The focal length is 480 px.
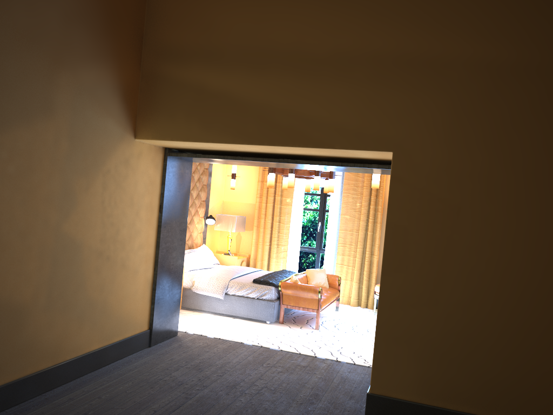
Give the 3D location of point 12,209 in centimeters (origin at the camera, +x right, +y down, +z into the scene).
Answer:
(-189, -5, 342)

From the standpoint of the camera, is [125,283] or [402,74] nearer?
[402,74]

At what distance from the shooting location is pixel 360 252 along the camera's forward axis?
857cm

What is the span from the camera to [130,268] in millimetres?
4848

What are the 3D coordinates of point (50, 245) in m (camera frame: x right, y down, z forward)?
(-1.79, 0.22, 3.80)

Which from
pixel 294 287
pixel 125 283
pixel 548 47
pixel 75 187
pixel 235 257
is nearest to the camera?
pixel 548 47

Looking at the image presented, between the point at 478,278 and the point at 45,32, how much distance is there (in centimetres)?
377

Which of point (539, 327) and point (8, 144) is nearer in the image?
point (8, 144)

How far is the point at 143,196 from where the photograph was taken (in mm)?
4946

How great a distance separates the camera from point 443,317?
3.81 meters

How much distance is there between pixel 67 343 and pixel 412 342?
289 centimetres

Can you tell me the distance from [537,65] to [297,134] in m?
1.93

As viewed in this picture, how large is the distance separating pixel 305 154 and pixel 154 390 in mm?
2544

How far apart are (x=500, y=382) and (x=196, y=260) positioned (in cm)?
514

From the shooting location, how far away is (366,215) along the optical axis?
8.55 metres

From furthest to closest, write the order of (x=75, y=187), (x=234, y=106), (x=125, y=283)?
(x=125, y=283) > (x=234, y=106) > (x=75, y=187)

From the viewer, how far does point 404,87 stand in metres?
3.92

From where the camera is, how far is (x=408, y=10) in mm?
3911

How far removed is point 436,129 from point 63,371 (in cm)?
367

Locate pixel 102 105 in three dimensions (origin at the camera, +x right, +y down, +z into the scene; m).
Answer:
(-1.53, -0.99, 4.22)

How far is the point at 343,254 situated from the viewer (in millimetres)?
8756

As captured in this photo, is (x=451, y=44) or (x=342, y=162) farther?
(x=342, y=162)

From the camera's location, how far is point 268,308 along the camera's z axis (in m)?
6.73
